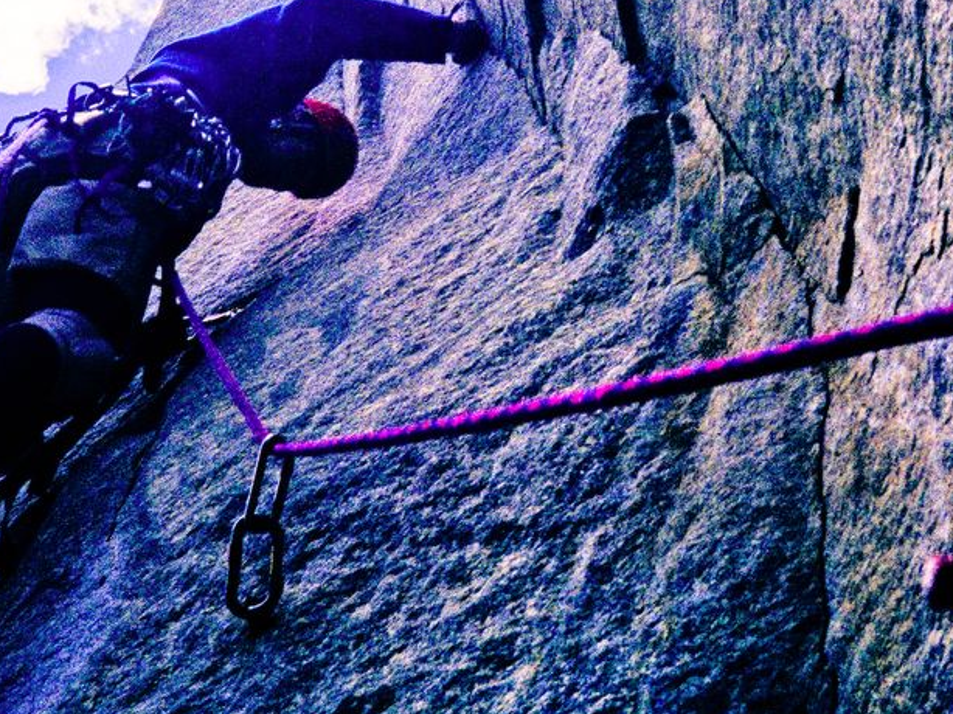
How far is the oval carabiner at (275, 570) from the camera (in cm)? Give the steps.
Edge pixels: (258, 515), (252, 627)
Real size ≈ 23.5 cm
Size in pixels = √((258 - 252)² + (627 - 515)²) = 112 px
Focal length ≈ 930 px
Distance from the camera = focal length · real size / size in pixels = 930 · 23.5 / 112 = 195.1 cm
